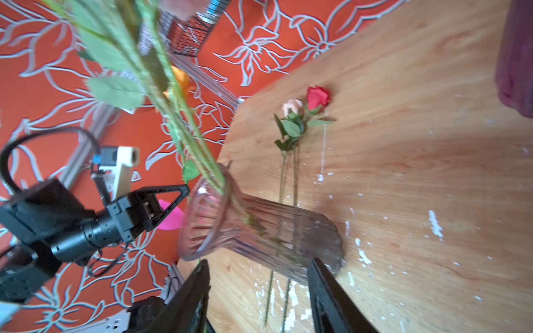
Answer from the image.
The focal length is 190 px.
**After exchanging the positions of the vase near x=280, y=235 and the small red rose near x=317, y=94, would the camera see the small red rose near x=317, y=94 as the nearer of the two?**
Yes.

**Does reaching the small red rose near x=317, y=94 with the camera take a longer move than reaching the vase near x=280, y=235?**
Yes.

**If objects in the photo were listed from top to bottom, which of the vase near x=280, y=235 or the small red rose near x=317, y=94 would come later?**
The vase.

